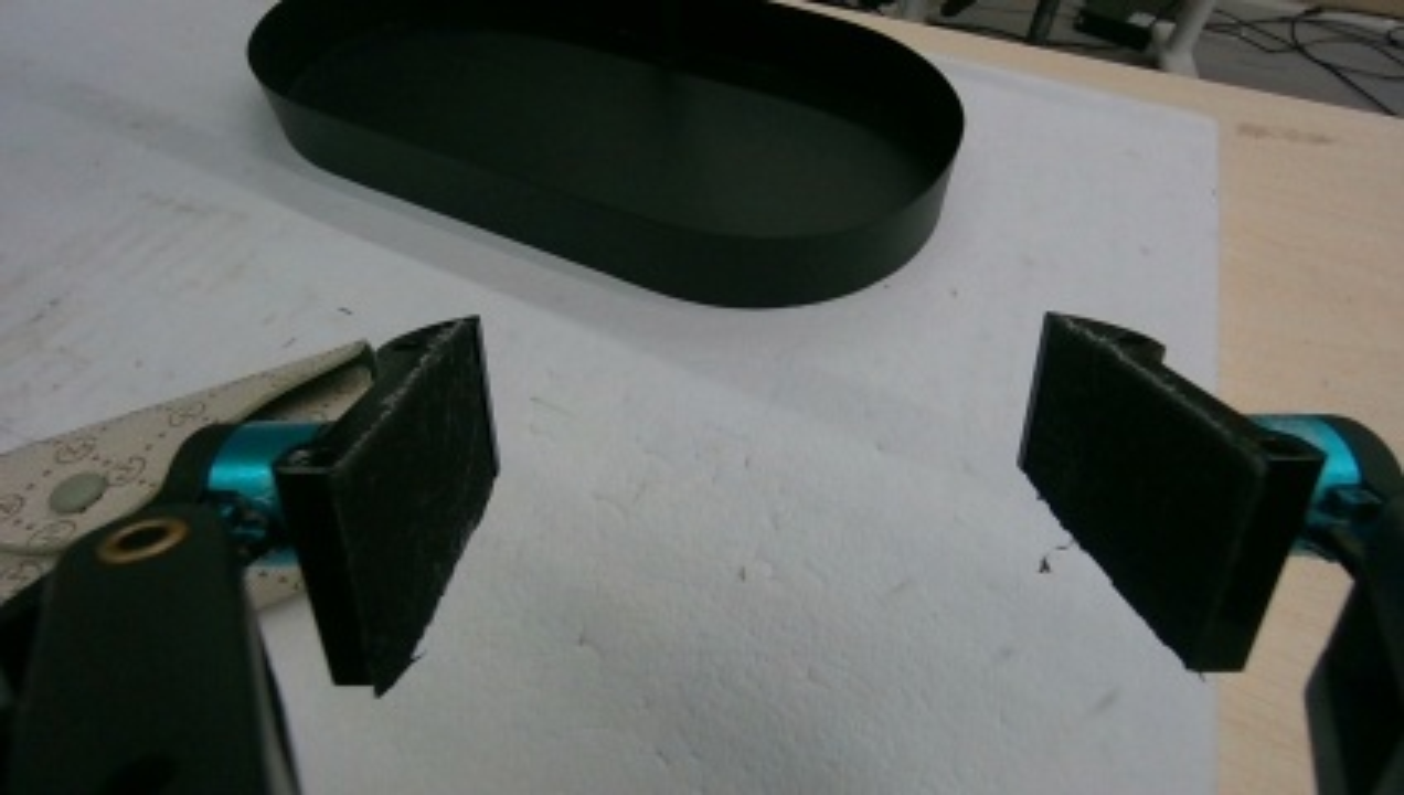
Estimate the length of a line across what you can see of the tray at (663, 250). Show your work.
Physical span ≈ 25.0 cm
Edges: (302, 154), (955, 154)
Span in the image = 955 - 302 = 653 px
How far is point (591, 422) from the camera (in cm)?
20.8
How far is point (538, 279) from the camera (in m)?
0.246
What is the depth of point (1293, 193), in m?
0.304
